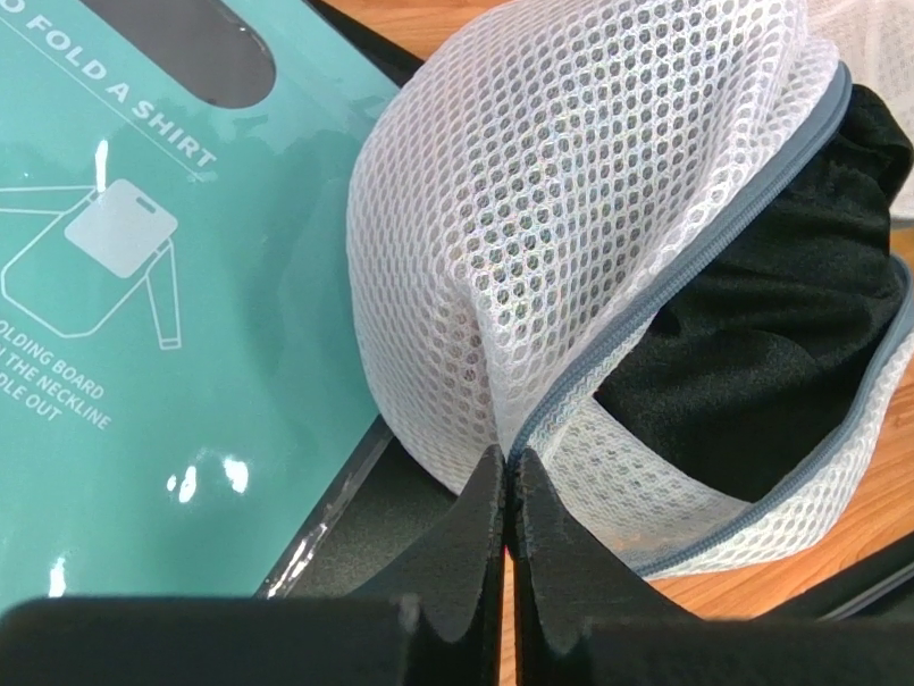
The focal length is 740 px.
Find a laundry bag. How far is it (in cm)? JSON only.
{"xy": [637, 176], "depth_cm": 15.0}
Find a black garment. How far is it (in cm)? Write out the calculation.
Pixel: (728, 392)
Opposite edges: (669, 460), (888, 208)
Size in the image = sqrt((888 - 669)**2 + (460 - 208)**2) = 334 px
Physical size ~ 7.9 cm
Distance = focal length * physical size / size in the image = 740 * 7.9 / 334 = 17.5 cm
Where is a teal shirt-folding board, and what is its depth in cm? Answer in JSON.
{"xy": [77, 411], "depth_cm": 18.9}
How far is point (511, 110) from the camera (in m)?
0.155
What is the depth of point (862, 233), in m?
0.171
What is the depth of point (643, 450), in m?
0.165
